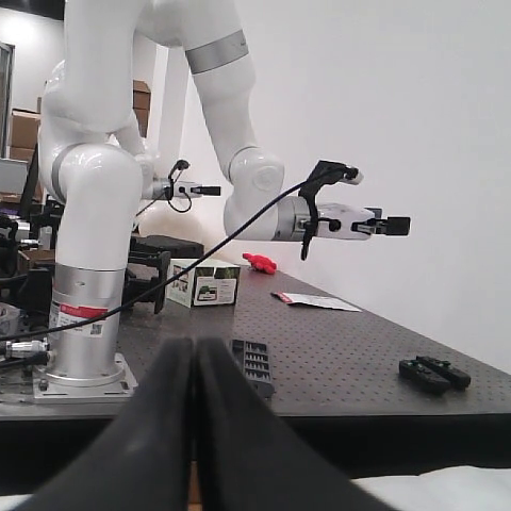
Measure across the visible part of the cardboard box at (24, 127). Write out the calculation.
True size ≈ 29.6 cm
Endpoints: (21, 147), (27, 111)
Size in the image = √((27 - 21)² + (147 - 111)²) = 36 px
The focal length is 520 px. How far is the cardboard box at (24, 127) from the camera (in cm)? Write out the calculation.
Distance from the camera = focal length · true size / size in the image = 520 · 29.6 / 36 = 427.6 cm
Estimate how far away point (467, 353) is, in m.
1.11
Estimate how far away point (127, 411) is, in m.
0.08
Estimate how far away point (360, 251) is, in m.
1.46
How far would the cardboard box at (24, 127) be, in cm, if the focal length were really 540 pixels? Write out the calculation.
Distance from the camera = focal length · true size / size in the image = 540 · 29.6 / 36 = 444.0 cm
